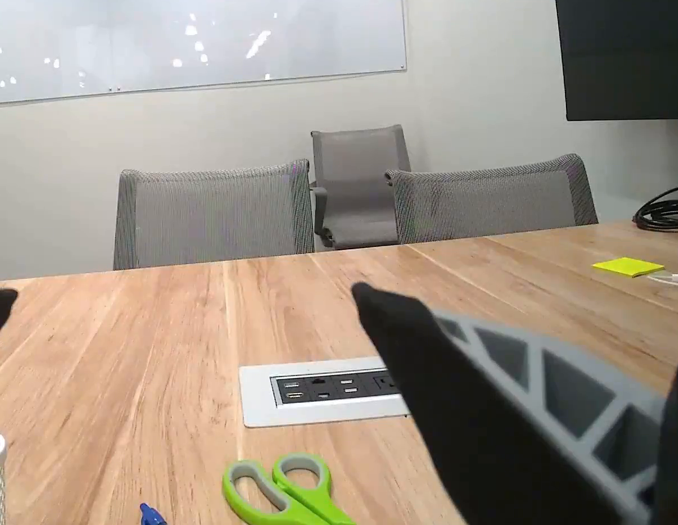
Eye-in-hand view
Input: Of the spot at pixel (x=404, y=277) and the spot at pixel (x=531, y=426), which lies nearer to the camera? Answer in a sentence.
Output: That would be the spot at pixel (x=531, y=426).
Input: How far away from the viewer does the spot at pixel (x=81, y=107) sit? [inches] No need to be exact. Answer in a sentence.
Output: It's about 97 in away.
Input: Range to the spot at pixel (x=255, y=283)? [inches] No need to be exact. Answer in a sentence.
Output: Its depth is about 35 in.
Input: Distance between the spot at pixel (x=255, y=283) and the spot at pixel (x=531, y=426) please
[inches] No need to be exact. Tell me briefly.
Output: About 33 in, straight-line.
Input: I need to know which is nearer the camera, the spot at pixel (x=60, y=164) or the spot at pixel (x=61, y=516). Answer in a sentence.
Output: It looks like the spot at pixel (x=61, y=516) is nearer.
Input: distance from the spot at pixel (x=404, y=277) to the spot at pixel (x=60, y=164)? [inches] No need to be exact. Tell me briefly.
Output: roughly 87 in
